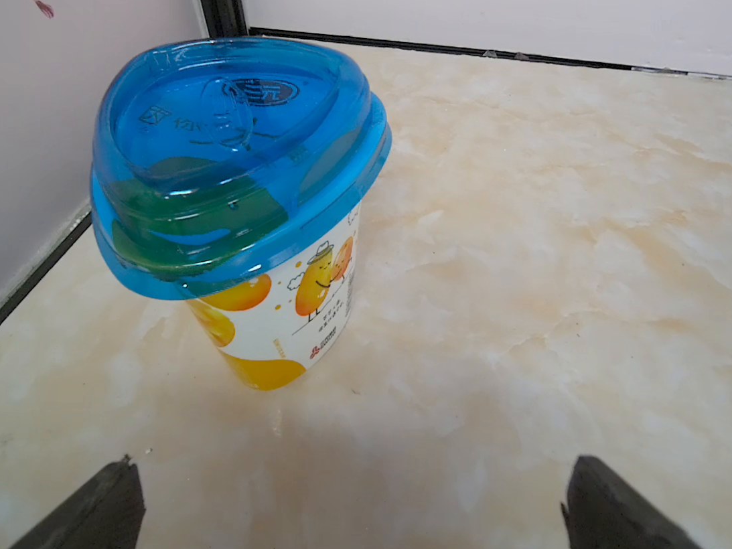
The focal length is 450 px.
Prompt: What is the Euclidean distance between the cup lid at pixel (232, 155) and the spot at (325, 444)?
[A] 220 millimetres [B] 29 millimetres [C] 111 millimetres [D] 56 millimetres
Response: C

Prompt: Looking at this photo, what's the depth of the spot at (325, 444)?
[A] 326 millimetres [B] 177 millimetres
Response: B

Prompt: Depth-wise, how much farther is the spot at (594, 66) than the cup lid at pixel (232, 155)?
[A] 269 millimetres [B] 40 millimetres [C] 143 millimetres [D] 76 millimetres
Response: A

Prompt: Which is more close to camera, the spot at (667, 512) or the spot at (591, 30)?
[A] the spot at (667, 512) [B] the spot at (591, 30)
Response: A

